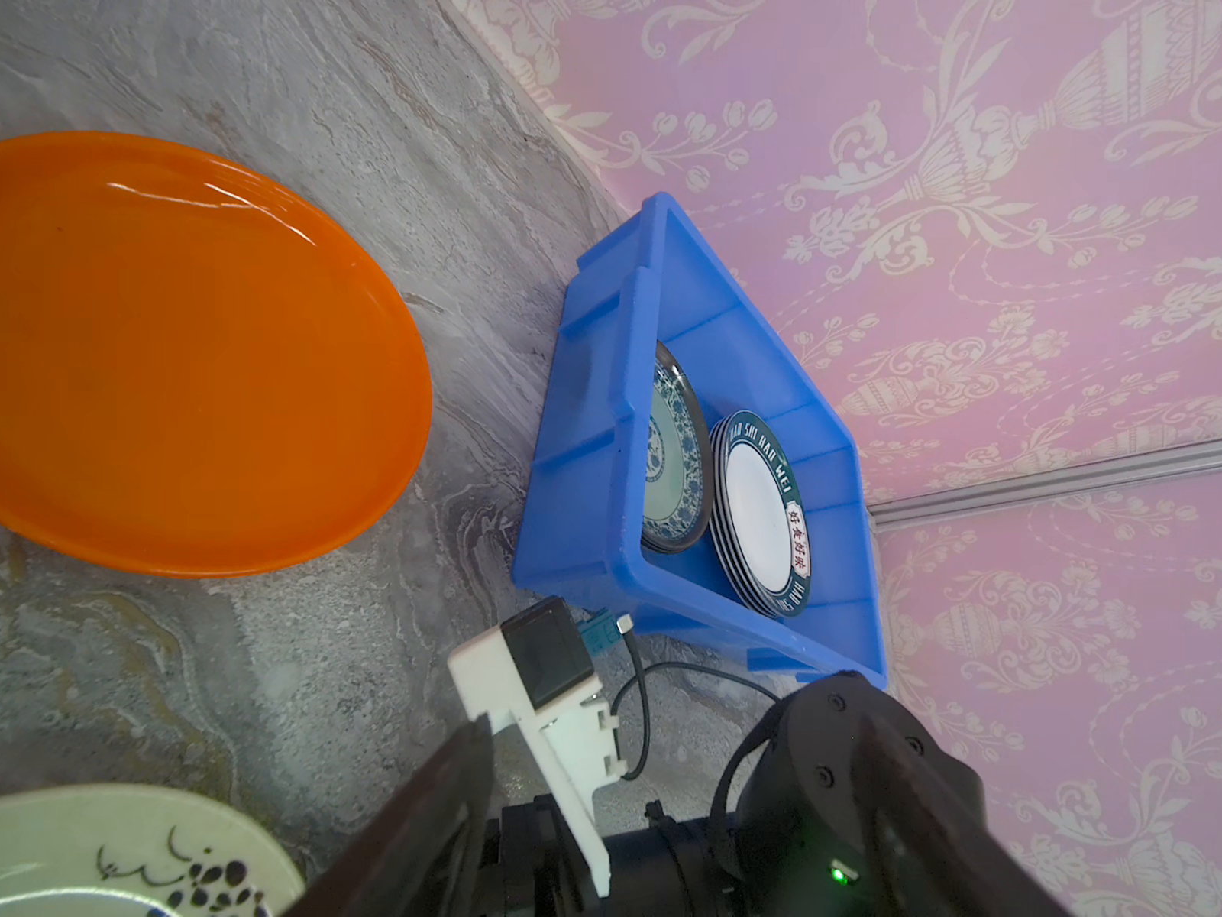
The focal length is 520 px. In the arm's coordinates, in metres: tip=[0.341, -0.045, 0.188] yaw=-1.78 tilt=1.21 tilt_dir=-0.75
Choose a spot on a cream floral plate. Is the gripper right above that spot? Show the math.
Cream floral plate: at (106, 848)
Spot straight below the gripper: (275, 738)
Error right in the picture: about -0.038 m
Error up in the picture: about -0.023 m
Picture right, in the arm's axes = (cos(yaw), sin(yaw)) = (cos(-1.78), sin(-1.78)) = (-0.208, -0.978)
Picture up, in the arm's axes = (-sin(yaw), cos(yaw)) = (0.978, -0.208)
Move = error right * picture right + error up * picture up = -0.038 * (-0.208, -0.978) + (-0.023) * (0.978, -0.208) = (-0.015, 0.042) m
Goal = tip + move = (0.341, -0.045) + (-0.015, 0.042) = (0.326, -0.003) m
Length of the move = sqrt((-0.015)^2 + 0.042^2) = 0.045 m
Lined up (within 0.02 m)? 0.045 >= 0.02, so no
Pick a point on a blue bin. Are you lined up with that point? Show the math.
Blue bin: at (651, 288)
Spot straight below the gripper: (275, 738)
Error right in the picture: about 0.085 m
Error up in the picture: about 0.207 m
Picture right, in the arm's axes = (cos(yaw), sin(yaw)) = (cos(-1.78), sin(-1.78)) = (-0.208, -0.978)
Picture up, in the arm's axes = (-sin(yaw), cos(yaw)) = (0.978, -0.208)
Move = error right * picture right + error up * picture up = 0.085 * (-0.208, -0.978) + 0.207 * (0.978, -0.208) = (0.185, -0.126) m
Goal = tip + move = (0.341, -0.045) + (0.185, -0.126) = (0.526, -0.171) m
Length of the move = sqrt(0.185^2 + (-0.126)^2) = 0.224 m
Lined up (within 0.02 m)? 0.224 >= 0.02, so no
